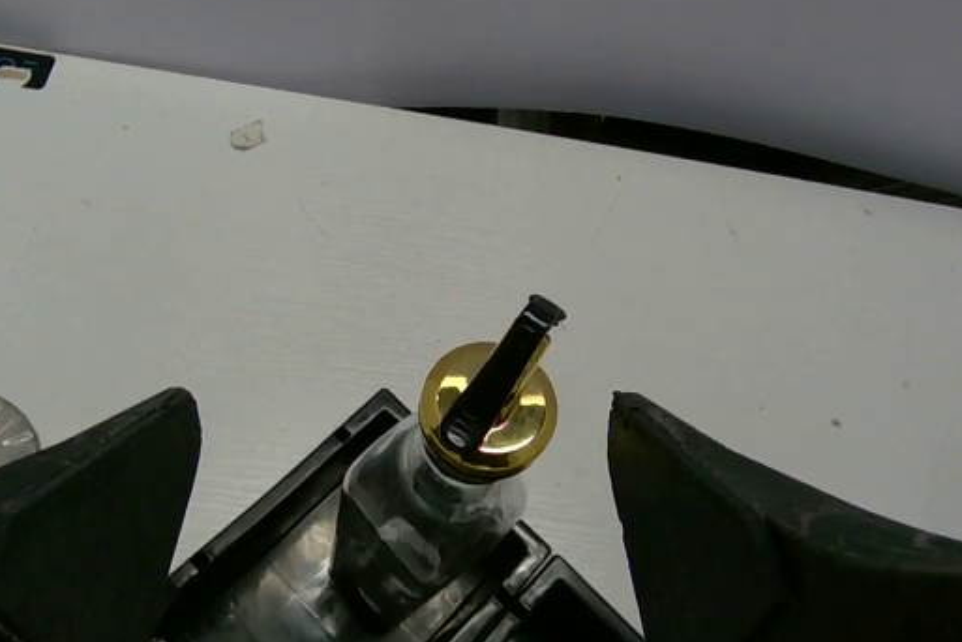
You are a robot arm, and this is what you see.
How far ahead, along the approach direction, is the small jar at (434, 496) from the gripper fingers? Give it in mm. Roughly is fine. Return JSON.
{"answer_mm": 17}
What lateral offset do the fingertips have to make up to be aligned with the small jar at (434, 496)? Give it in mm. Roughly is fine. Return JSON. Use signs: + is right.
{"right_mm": 7}
